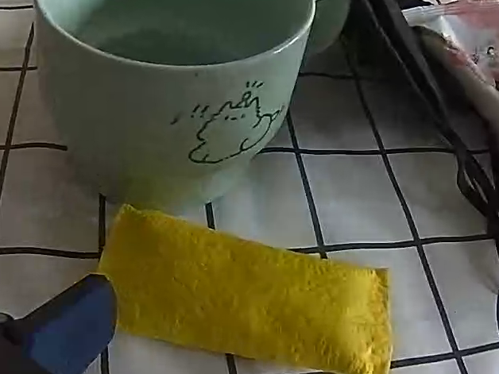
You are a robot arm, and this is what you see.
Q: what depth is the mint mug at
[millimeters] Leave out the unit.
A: 218
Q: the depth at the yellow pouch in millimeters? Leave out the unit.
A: 169
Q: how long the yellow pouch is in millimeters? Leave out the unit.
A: 92
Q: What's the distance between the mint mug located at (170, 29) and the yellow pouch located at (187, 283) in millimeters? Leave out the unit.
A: 98
